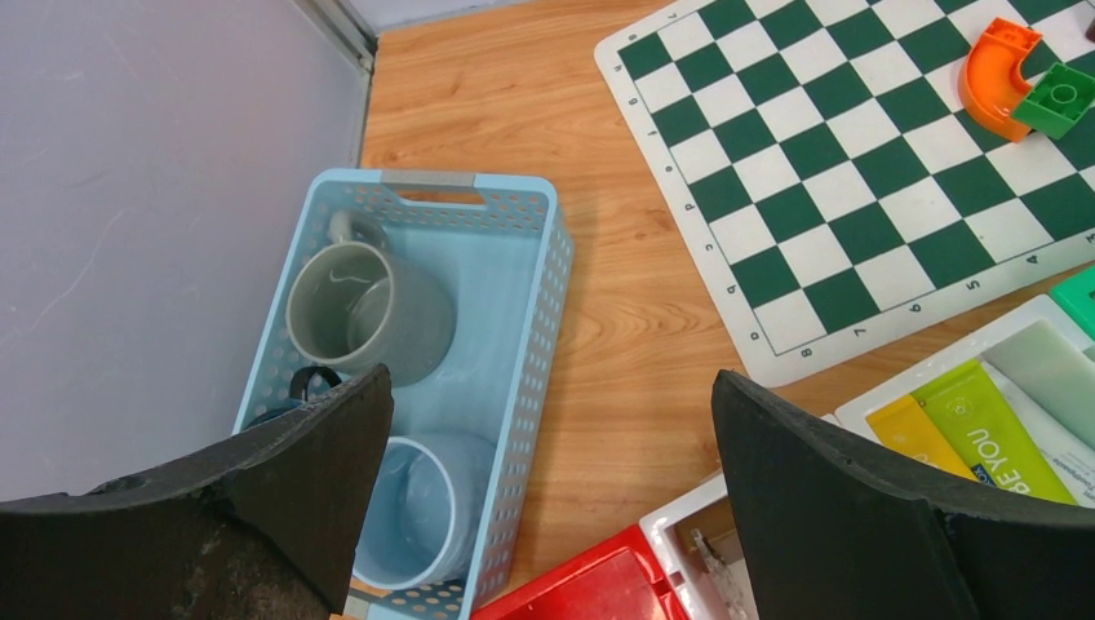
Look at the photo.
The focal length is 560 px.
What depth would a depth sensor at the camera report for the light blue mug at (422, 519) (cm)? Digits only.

41.2

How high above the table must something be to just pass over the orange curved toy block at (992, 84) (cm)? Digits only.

1.8

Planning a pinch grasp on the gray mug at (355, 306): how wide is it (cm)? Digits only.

12.1

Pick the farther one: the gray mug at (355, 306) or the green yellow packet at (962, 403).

gray mug

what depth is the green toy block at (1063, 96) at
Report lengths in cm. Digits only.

34.5

